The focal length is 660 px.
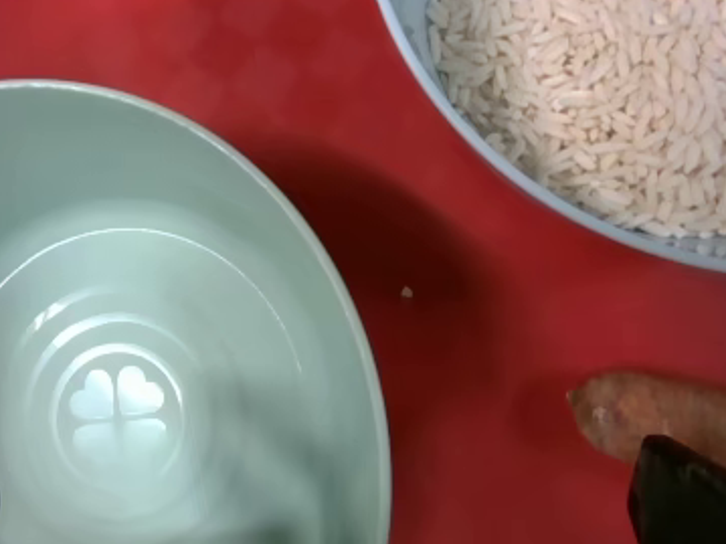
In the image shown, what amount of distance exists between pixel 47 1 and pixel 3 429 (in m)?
0.102

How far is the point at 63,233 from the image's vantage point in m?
0.135

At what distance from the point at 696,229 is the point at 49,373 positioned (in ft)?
0.440

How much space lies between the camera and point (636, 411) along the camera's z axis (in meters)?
0.121

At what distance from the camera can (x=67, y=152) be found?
0.383ft

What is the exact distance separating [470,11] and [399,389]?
80 mm

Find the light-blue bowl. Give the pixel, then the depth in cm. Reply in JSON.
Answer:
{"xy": [682, 55], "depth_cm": 12.4}

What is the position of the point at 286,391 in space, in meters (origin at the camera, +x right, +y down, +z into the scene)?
(-0.016, 0.025, 0.138)

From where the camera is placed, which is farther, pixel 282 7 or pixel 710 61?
pixel 282 7

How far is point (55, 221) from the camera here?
0.132m

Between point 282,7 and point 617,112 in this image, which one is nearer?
point 617,112

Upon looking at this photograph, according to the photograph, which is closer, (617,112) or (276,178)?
(617,112)

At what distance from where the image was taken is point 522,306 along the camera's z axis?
139 millimetres

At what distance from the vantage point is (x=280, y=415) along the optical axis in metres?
0.138

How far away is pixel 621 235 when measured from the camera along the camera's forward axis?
9.3 cm

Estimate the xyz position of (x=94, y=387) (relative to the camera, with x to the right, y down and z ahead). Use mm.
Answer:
(-59, 25, 142)

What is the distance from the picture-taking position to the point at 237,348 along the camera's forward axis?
140 millimetres

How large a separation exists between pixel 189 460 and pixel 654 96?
0.117 meters

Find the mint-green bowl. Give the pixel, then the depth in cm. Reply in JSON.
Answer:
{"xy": [35, 338], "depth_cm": 14.2}
